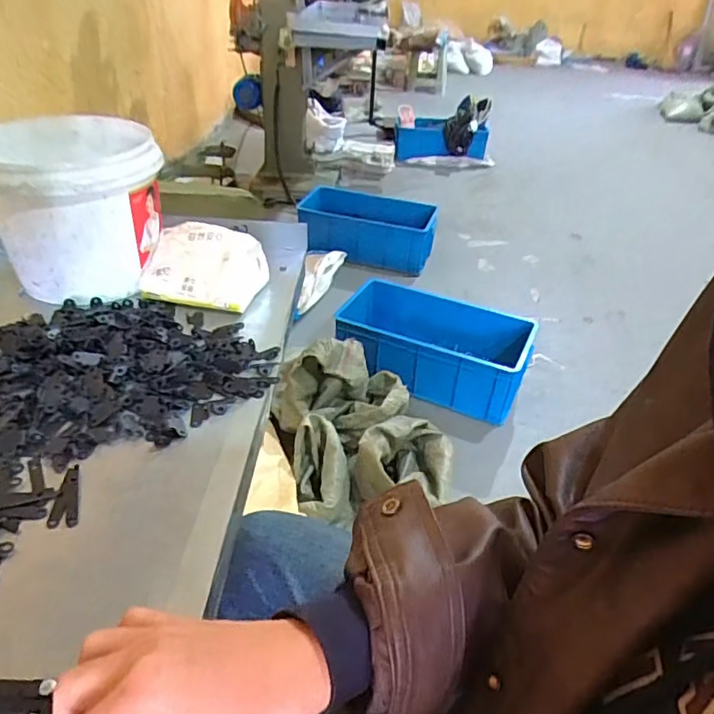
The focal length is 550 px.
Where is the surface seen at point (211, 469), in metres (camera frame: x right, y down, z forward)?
(-0.114, 0.088, 0.431)

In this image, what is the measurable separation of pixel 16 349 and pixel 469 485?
1256 mm

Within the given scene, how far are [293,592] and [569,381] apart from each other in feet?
5.06

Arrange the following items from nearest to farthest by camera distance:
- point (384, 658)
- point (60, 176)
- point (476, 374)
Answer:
point (384, 658) < point (60, 176) < point (476, 374)

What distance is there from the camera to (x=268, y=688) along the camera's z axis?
0.23m

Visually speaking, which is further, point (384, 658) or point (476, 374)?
point (476, 374)

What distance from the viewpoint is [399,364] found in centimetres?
164.4

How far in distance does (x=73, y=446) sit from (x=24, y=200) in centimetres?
25.6

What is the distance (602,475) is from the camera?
0.909ft

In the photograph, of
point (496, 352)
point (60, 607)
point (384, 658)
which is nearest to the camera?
point (384, 658)

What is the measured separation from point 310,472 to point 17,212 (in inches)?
37.35

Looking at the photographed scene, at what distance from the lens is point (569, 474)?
1.133ft

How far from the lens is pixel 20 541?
374mm

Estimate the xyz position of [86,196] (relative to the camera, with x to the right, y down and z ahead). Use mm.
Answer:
(-262, -156, 535)

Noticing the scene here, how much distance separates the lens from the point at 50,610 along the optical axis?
0.33 m

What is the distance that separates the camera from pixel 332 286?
2.23m

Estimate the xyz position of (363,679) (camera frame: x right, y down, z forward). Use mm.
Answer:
(3, 148, 255)

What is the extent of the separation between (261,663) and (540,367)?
1.84 metres

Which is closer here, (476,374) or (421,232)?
(476,374)

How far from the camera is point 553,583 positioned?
10.27 inches

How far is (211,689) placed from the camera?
22.7 cm

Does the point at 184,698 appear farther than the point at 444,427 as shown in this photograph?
No

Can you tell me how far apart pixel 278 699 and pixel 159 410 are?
0.954 ft
